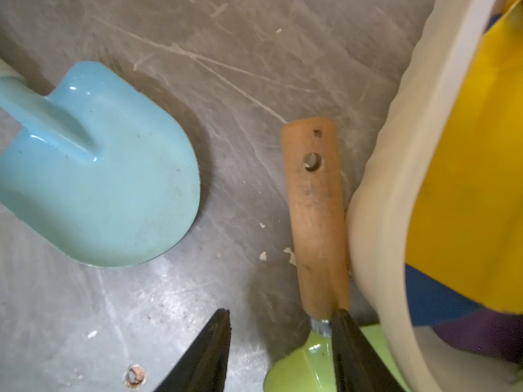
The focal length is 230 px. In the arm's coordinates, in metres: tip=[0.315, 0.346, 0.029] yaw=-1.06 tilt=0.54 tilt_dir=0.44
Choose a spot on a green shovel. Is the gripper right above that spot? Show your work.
Green shovel: at (318, 217)
Spot straight below the gripper: (276, 301)
Offset right in the picture ≈ 0.015 m
Offset up in the picture ≈ 0.041 m
Picture right, in the arm's axes = (cos(yaw), sin(yaw)) = (cos(-1.06), sin(-1.06)) = (0.489, -0.872)
Picture up, in the arm's axes = (-sin(yaw), cos(yaw)) = (0.872, 0.489)
Move = offset right · picture right + offset up · picture up = 0.015 · (0.489, -0.872) + 0.041 · (0.872, 0.489) = (0.043, 0.007) m
Target = tip + move = (0.315, 0.346) + (0.043, 0.007) = (0.358, 0.353) m
Length of the move = √(0.043² + 0.007²) = 0.044 m
Lined up (within 0.02 m)? 0.044 ≥ 0.02, so no
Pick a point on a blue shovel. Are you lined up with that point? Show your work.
Blue shovel: at (97, 186)
Spot straight below the gripper: (276, 301)
Offset right in the picture ≈ -0.090 m
Offset up in the picture ≈ 0.055 m
Picture right, in the arm's axes = (cos(yaw), sin(yaw)) = (cos(-1.06), sin(-1.06)) = (0.489, -0.872)
Picture up, in the arm's axes = (-sin(yaw), cos(yaw)) = (0.872, 0.489)
Move = offset right · picture right + offset up · picture up = -0.090 · (0.489, -0.872) + 0.055 · (0.872, 0.489) = (0.004, 0.105) m
Target = tip + move = (0.315, 0.346) + (0.004, 0.105) = (0.319, 0.451) m
Length of the move = √(0.004² + 0.105²) = 0.105 m
Lined up (within 0.02 m)? 0.105 ≥ 0.02, so no
